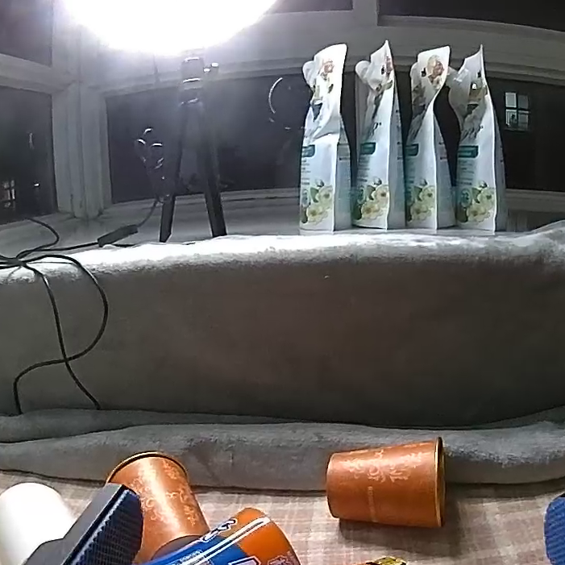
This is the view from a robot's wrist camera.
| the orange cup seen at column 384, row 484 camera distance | 344 mm |
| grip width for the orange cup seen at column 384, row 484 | 57 mm |
